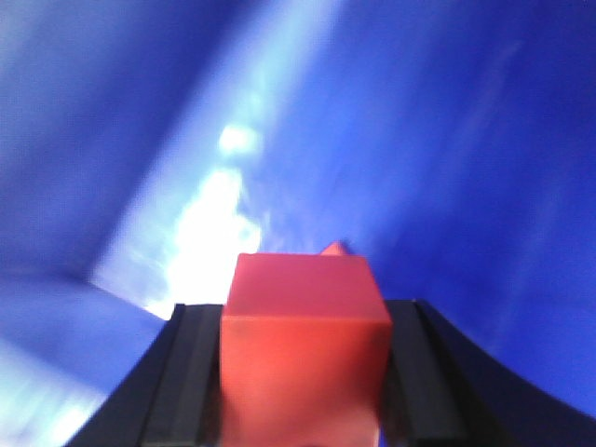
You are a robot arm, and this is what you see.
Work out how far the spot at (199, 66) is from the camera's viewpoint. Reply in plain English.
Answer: Looking through the camera, the spot at (199, 66) is about 33.7 centimeters away.
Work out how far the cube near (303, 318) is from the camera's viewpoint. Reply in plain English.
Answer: Looking through the camera, the cube near (303, 318) is about 9.0 centimeters away.
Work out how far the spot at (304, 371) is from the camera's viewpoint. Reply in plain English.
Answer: Looking through the camera, the spot at (304, 371) is about 9.3 centimeters away.
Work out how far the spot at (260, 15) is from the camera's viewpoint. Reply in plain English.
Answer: Looking through the camera, the spot at (260, 15) is about 34.4 centimeters away.
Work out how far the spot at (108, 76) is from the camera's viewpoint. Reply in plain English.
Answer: Looking through the camera, the spot at (108, 76) is about 25.7 centimeters away.
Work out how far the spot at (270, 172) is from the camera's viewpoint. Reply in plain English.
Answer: Looking through the camera, the spot at (270, 172) is about 32.5 centimeters away.
